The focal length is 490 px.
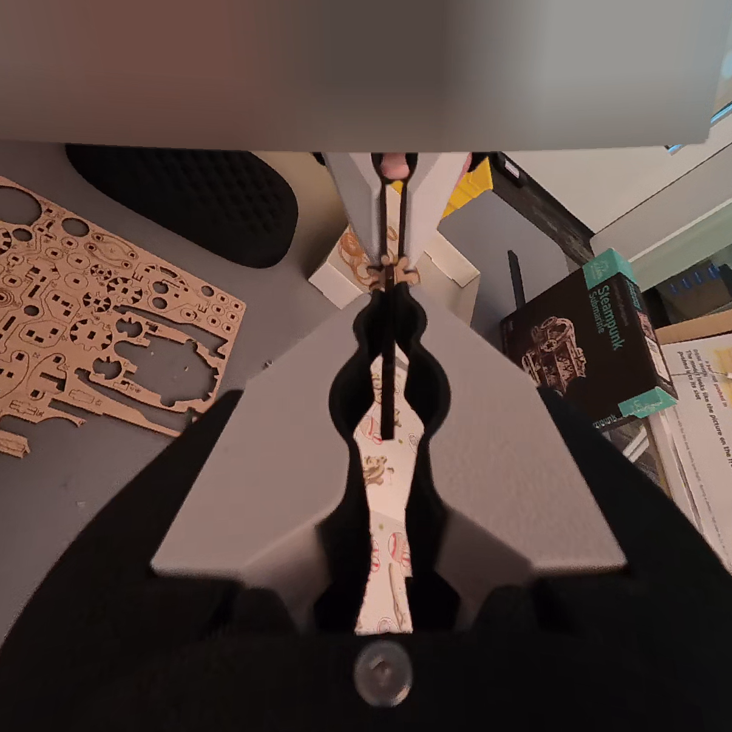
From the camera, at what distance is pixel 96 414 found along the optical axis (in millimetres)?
305

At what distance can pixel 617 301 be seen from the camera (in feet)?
1.62

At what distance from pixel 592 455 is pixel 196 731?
0.210ft

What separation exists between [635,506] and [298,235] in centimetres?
44.9

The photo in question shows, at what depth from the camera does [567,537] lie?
6.8 centimetres

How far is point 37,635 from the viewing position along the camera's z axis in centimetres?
6.2

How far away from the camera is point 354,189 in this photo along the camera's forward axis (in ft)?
0.54

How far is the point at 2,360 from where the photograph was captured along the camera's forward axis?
0.28 meters

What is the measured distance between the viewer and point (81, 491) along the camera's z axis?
28.5 cm

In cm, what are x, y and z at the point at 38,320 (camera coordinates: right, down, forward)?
(-19.4, -3.0, 30.4)

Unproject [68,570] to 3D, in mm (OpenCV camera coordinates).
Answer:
(-38, 26, 68)

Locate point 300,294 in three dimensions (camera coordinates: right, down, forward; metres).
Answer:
(-0.057, -0.070, 0.449)

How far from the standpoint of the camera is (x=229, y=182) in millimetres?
429

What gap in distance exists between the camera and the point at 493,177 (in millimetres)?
2843
